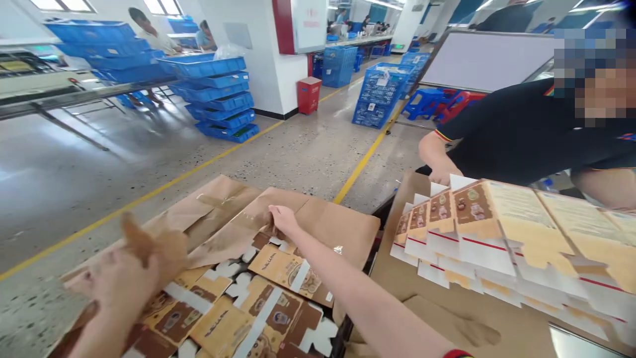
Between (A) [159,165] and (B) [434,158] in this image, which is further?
(A) [159,165]

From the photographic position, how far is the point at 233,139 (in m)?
1.783

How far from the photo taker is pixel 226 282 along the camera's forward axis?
34.9cm

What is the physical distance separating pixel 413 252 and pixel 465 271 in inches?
4.40

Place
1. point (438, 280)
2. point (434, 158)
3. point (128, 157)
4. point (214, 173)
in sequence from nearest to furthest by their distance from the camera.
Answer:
point (438, 280) → point (434, 158) → point (214, 173) → point (128, 157)

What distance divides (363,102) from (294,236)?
7.601 feet

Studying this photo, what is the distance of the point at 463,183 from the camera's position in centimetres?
32.4

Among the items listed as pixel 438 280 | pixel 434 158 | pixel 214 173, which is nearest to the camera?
pixel 438 280

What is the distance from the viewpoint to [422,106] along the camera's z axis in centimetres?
238.0

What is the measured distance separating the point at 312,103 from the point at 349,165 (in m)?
1.441

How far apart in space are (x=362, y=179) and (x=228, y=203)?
48.72 inches

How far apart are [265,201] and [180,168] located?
168.0cm

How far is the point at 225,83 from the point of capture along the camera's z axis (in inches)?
51.11

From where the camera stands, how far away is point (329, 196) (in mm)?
1387

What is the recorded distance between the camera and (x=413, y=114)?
2.512m

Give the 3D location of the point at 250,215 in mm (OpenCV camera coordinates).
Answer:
(-180, 133, 434)

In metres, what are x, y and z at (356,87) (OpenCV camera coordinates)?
(1.056, -3.025, 3.833)

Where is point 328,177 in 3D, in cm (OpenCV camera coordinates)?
(13.9, -3.7, 154.0)

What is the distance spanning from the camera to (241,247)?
1.269 feet

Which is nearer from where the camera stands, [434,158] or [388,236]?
[388,236]

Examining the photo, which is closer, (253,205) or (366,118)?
(253,205)

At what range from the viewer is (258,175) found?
4.976 feet

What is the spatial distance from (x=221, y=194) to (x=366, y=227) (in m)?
0.609
